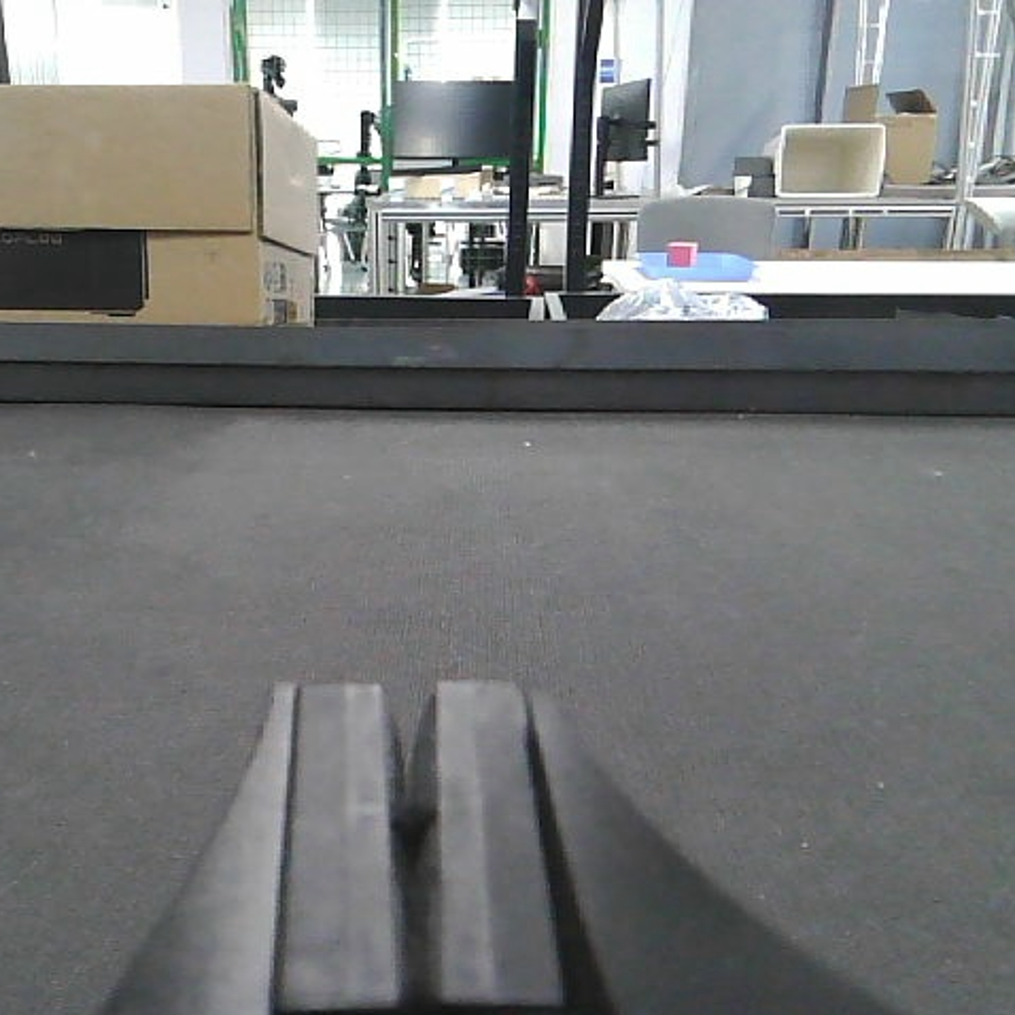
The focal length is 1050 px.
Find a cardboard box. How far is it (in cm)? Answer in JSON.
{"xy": [47, 202], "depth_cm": 97.9}
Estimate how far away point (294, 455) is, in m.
0.834
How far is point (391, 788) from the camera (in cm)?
9.6
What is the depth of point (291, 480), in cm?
77.1
